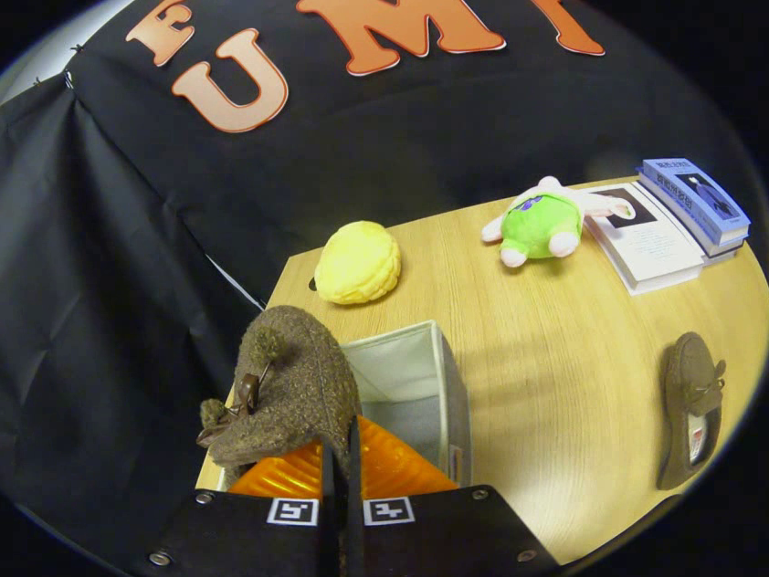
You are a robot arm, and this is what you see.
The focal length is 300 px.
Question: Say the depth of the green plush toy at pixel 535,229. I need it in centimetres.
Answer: 34.3 cm from the camera.

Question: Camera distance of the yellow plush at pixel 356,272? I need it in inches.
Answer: Around 18.7 in.

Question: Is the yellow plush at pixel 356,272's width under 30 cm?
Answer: Yes.

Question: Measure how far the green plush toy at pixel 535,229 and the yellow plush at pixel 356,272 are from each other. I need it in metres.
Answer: Estimated: 0.284 m.

